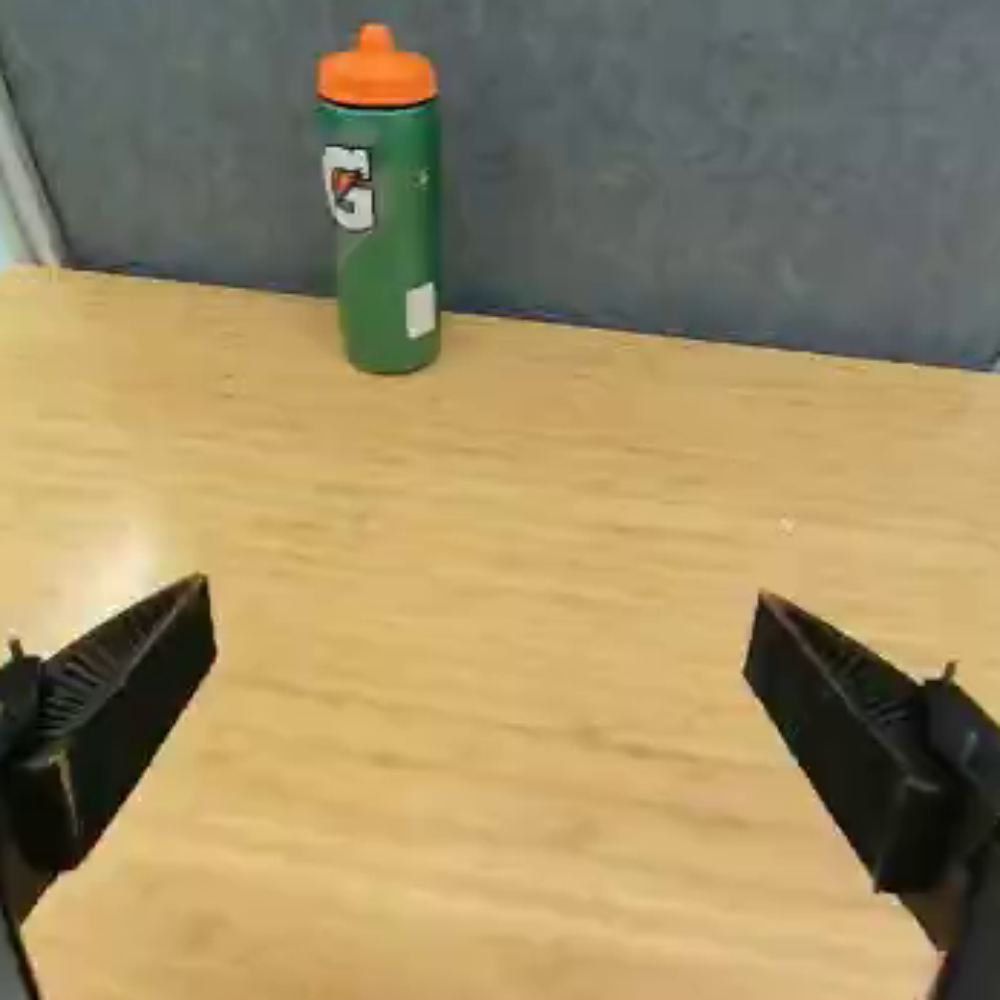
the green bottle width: 6.7 cm
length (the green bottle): 21.6 cm
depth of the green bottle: 39.2 cm
